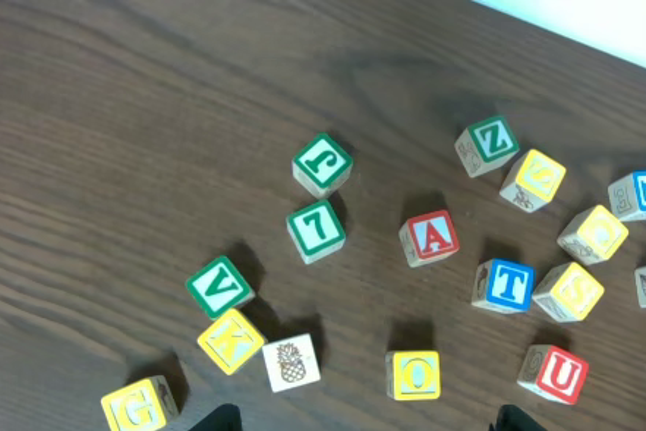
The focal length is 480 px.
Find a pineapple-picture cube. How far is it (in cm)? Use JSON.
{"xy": [290, 358], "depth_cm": 29.4}
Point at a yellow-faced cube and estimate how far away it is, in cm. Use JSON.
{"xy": [232, 342], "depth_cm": 29.2}
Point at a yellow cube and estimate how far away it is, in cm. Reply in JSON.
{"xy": [592, 236], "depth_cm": 33.3}
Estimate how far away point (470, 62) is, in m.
0.38
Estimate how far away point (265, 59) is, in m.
0.36
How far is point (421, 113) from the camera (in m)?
0.36
